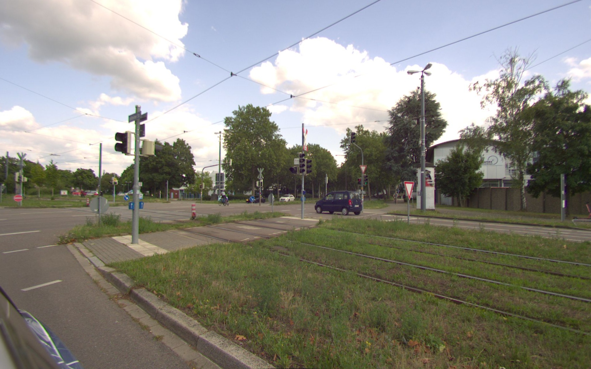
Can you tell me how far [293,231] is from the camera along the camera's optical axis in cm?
1048

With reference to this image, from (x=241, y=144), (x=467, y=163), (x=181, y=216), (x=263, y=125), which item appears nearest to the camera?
(x=181, y=216)

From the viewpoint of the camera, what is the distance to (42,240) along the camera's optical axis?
29.3ft

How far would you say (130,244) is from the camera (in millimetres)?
8075

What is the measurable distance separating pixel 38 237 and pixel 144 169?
184 ft

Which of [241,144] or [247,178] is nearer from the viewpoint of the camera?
[241,144]

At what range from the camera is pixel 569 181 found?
20039 mm

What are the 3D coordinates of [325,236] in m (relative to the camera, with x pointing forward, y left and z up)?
(10.41, -1.18, -1.73)

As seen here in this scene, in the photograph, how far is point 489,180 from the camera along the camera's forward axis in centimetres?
4828

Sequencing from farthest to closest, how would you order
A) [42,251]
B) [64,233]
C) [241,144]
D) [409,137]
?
[241,144] → [409,137] → [64,233] → [42,251]

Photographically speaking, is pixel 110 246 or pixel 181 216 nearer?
pixel 110 246

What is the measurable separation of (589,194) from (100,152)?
75298 millimetres

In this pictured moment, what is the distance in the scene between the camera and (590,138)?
19218 millimetres

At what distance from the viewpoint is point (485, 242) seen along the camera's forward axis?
8720 mm

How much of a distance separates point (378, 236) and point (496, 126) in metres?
23.3

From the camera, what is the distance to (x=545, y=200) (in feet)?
88.7

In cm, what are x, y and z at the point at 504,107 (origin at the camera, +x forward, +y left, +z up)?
(2646, -1844, 637)

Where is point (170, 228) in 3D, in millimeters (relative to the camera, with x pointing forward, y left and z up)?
(11967, 4680, -1709)

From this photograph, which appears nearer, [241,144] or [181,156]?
[241,144]

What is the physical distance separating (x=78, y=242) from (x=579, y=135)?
91.5 feet

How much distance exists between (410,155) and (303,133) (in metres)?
35.8

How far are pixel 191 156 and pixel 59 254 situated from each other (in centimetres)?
6289

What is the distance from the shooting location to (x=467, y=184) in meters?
34.3
